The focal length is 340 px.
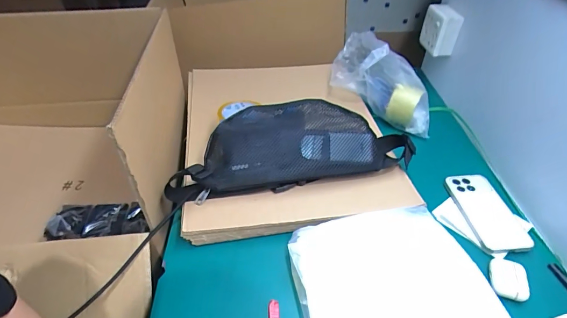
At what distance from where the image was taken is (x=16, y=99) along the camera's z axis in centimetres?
79.4

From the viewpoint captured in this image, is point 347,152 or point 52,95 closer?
point 347,152

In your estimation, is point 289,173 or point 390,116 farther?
point 390,116

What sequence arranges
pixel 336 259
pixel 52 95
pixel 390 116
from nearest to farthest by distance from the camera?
pixel 336 259 → pixel 390 116 → pixel 52 95

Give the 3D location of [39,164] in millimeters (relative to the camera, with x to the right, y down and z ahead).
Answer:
(-610, 14, 857)

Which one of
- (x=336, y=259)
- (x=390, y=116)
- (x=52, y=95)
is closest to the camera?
(x=336, y=259)

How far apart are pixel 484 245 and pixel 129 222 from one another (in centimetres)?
55.2

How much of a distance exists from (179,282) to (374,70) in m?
0.51

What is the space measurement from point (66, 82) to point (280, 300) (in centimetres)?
70.0

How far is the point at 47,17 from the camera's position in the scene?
73.0 cm

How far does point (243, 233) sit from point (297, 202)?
9.7cm

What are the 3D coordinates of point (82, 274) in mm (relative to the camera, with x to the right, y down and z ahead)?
(-298, 172, 509)

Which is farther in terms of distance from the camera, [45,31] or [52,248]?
[45,31]

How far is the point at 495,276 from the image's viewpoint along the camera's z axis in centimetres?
47.8

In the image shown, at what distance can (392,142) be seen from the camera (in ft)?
2.00

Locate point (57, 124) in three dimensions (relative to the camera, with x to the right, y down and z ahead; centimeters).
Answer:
(-54.6, -8.2, 82.9)

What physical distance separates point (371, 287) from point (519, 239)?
250 millimetres

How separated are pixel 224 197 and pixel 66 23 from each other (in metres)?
0.54

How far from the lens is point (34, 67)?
775mm

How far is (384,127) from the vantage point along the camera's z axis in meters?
0.77

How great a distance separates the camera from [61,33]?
0.74 meters

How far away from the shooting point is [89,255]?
19.91 inches

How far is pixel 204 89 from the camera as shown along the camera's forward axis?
896 mm
